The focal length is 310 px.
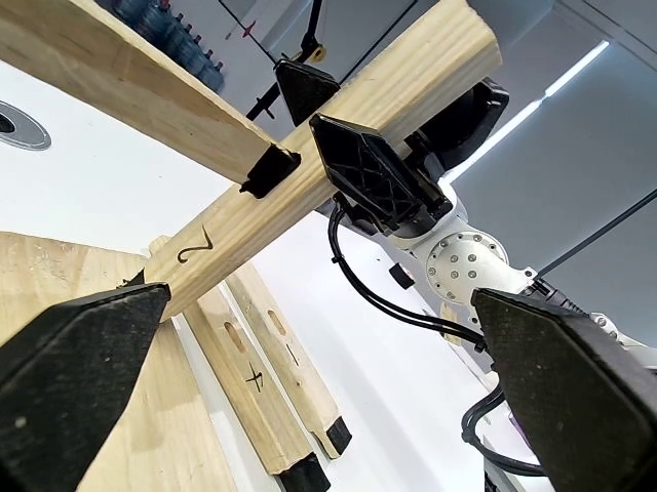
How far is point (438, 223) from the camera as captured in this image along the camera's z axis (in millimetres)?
253

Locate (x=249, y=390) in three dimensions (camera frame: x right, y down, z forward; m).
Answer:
(-0.058, 0.090, 0.231)

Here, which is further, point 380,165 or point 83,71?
point 380,165

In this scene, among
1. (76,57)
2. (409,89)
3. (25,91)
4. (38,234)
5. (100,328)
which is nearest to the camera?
(100,328)

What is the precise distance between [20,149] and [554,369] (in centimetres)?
36.5

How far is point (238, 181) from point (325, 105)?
6.2cm

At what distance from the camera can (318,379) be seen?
1.022 feet

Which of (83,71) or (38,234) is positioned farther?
(38,234)

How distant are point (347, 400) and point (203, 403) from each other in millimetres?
207

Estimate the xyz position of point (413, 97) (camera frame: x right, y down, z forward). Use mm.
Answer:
(42, -84, 153)

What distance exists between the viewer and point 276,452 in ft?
0.707

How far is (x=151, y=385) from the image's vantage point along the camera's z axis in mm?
179

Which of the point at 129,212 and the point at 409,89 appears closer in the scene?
the point at 409,89

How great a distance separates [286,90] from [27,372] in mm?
213

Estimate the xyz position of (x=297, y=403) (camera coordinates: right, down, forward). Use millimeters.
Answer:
(-29, 124, 288)

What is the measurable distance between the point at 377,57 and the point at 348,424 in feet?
1.080

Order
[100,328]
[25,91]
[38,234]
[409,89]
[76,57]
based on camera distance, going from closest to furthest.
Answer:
[100,328] → [76,57] → [409,89] → [38,234] → [25,91]

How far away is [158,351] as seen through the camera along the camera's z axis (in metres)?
0.199

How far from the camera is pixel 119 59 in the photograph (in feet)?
0.371

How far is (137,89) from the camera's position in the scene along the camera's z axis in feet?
0.400

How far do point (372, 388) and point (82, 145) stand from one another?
0.438 metres

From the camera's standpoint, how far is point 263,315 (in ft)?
1.057

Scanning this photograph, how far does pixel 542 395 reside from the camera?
0.221 feet
